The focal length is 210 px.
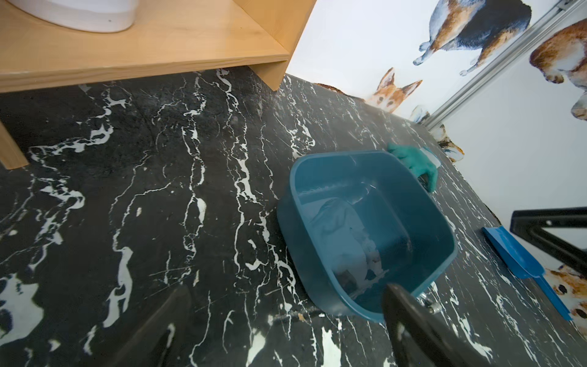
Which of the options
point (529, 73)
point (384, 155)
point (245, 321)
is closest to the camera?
point (245, 321)

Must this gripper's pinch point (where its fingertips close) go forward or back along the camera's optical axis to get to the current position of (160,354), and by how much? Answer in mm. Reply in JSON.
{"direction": "back", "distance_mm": 17}

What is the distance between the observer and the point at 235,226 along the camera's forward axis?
22.4 cm

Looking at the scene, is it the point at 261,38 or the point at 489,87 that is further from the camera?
the point at 489,87

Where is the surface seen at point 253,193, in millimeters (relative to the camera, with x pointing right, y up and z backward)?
(-42, -17, -257)

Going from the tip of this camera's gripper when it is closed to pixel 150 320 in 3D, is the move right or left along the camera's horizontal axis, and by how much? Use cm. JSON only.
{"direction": "left", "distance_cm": 4.9}

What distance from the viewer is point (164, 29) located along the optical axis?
0.238 metres

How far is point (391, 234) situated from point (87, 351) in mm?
355

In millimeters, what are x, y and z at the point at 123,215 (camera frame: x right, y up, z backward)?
(-146, -30, -183)

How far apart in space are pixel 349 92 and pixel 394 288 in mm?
601

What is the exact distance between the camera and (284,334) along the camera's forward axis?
18.8 cm

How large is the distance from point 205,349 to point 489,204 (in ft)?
2.819

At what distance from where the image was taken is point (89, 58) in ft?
0.543

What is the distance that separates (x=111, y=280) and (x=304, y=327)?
168mm

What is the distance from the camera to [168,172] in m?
0.223

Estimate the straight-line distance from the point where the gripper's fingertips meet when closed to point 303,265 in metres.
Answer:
0.113

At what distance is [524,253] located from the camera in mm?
498

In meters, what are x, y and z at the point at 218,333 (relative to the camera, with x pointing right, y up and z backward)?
(-0.056, -0.118, -0.167)

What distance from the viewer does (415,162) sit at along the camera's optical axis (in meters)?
0.488

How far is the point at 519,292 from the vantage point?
1.356ft

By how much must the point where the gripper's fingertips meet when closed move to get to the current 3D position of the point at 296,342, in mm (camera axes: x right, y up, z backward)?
(8, -90, -93)

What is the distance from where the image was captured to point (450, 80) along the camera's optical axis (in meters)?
0.650

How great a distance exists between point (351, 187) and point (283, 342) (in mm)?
229

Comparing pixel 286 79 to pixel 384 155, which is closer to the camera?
pixel 384 155

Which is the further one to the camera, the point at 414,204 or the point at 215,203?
the point at 414,204

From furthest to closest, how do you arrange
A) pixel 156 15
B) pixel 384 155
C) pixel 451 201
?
pixel 451 201
pixel 384 155
pixel 156 15

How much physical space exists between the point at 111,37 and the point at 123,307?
219mm
